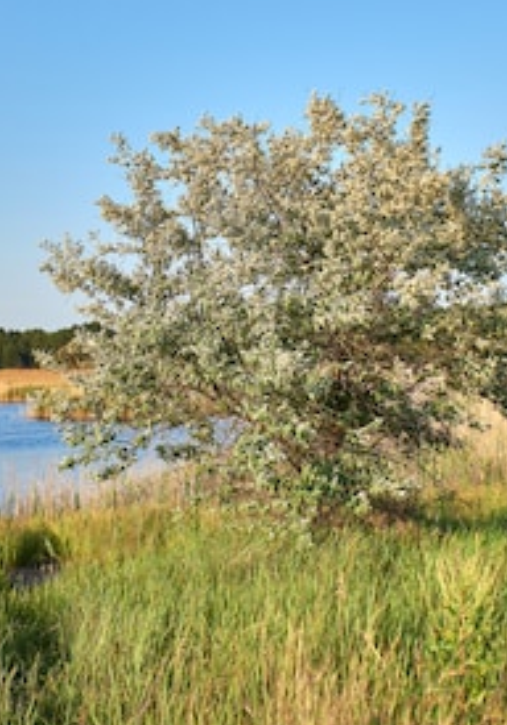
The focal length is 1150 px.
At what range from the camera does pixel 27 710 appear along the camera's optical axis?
4.95 m

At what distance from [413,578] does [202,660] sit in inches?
67.8

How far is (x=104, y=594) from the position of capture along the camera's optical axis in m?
6.86

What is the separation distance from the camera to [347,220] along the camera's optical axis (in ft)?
27.1

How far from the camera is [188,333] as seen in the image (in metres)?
8.22

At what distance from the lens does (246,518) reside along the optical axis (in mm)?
8636

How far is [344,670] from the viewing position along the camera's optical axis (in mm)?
4873

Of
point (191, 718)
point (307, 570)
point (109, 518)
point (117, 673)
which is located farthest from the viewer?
point (109, 518)

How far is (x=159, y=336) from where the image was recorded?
809 centimetres

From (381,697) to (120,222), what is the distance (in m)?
5.24

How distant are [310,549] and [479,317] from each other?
7.03 ft

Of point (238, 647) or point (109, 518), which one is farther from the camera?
point (109, 518)

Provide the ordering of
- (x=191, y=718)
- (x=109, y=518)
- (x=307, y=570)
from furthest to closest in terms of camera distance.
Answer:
(x=109, y=518) > (x=307, y=570) > (x=191, y=718)

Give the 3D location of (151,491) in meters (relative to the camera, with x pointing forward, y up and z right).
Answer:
(13.98, -1.55, -1.21)

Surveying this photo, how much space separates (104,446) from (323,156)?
2840 mm

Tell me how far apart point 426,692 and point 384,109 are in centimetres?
559

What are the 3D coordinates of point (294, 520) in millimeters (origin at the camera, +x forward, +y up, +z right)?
(8034, -1094, 287)

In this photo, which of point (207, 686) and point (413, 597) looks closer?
point (207, 686)

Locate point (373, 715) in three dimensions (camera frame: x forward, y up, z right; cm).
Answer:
(417, -127, 43)

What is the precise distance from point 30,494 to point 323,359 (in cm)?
718

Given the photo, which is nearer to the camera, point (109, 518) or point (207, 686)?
point (207, 686)

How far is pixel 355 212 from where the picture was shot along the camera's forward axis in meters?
8.29

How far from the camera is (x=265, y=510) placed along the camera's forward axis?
845cm
